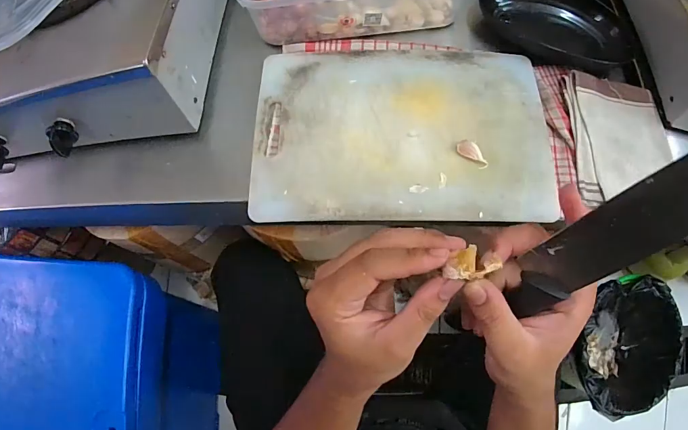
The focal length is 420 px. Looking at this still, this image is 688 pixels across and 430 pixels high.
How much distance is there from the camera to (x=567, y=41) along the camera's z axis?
49.1 centimetres

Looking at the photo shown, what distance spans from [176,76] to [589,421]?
4.107 ft

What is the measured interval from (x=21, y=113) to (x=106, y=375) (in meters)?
0.406

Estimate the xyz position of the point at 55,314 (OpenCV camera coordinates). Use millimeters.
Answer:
(-482, 158, 557)

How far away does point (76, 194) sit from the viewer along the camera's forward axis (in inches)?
19.97

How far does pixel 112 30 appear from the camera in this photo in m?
0.393

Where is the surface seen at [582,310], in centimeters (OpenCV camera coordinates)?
(15.0, 5.7, 22.5)

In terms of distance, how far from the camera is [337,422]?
29.5 cm

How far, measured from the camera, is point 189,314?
0.766 metres

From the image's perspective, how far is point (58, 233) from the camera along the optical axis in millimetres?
719

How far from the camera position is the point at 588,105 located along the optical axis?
1.491ft

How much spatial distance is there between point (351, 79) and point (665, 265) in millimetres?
985

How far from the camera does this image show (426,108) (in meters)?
0.470

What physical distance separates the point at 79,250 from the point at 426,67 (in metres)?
0.821

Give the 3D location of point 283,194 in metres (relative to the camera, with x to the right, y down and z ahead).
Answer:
(-0.066, -0.022, 0.451)

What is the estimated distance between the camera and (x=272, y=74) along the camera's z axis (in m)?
0.498
